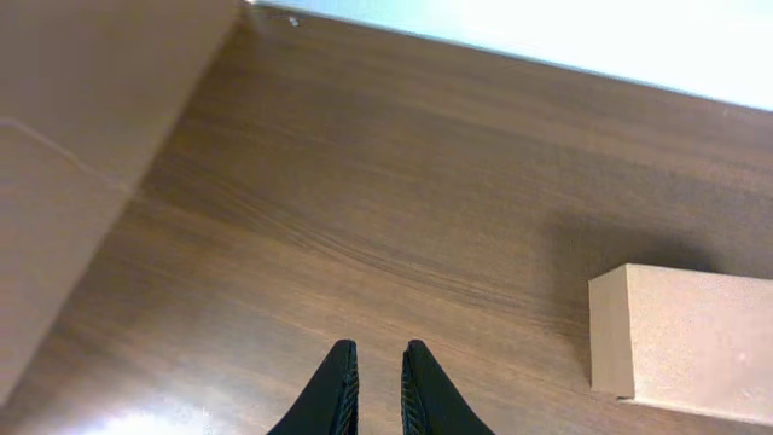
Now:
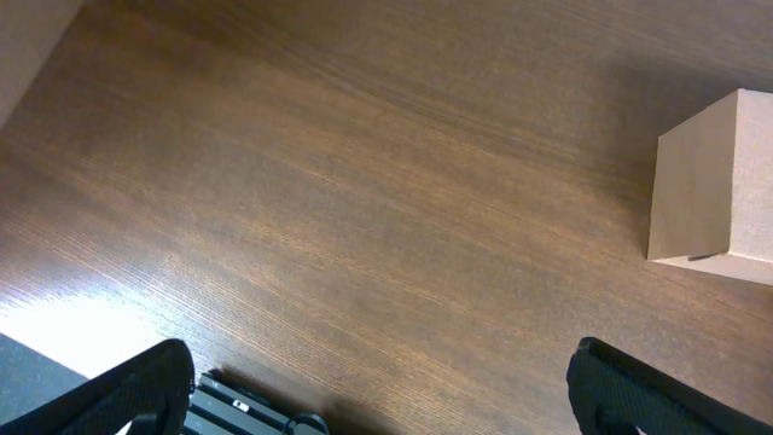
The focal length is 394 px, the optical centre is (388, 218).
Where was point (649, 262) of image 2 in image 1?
[593, 391]
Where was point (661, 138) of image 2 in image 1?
[590, 282]
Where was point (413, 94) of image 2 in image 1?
[391, 259]
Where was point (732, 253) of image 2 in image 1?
[638, 399]
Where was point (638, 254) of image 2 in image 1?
[584, 383]
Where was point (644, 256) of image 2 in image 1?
[589, 385]
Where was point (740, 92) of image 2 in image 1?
[628, 267]
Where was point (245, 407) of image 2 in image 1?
out of view
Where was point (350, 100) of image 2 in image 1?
[342, 267]
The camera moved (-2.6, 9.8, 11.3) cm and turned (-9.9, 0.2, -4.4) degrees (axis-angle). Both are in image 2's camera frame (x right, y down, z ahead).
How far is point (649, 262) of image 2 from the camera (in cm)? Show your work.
Same point in image 1: (593, 391)
Lens distortion: small
With the camera's turn undone = (593, 391) rotated by (9.9, -0.2, 4.4) degrees = (569, 329)
Parallax in x = 569 - 649 = -80 px
Pixels from centre = 569 - 388 = 181 px
Depth = (focal length × move right - pixels from centre × move ahead) / parallax = (394 × (-2.6) - 181 × 11.3) / (-80) = (-1024.4 - 2045.3) / (-80) = -3069.7 / (-80) = 38.4 cm
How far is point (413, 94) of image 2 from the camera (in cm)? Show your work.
Same point in image 1: (391, 259)
Lens distortion: small
With the camera's turn undone = (391, 259) rotated by (9.9, -0.2, 4.4) degrees = (389, 191)
Parallax in y = 191 - 94 = 97 px
Pixels from centre = 191 - 218 = -27 px
Depth = (focal length × move down - pixels from centre × move ahead) / parallax = (394 × 9.8 - (-27) × 11.3) / 97 = (3861.2 - (-305.1)) / 97 = 4166.3 / 97 = 43.0 cm
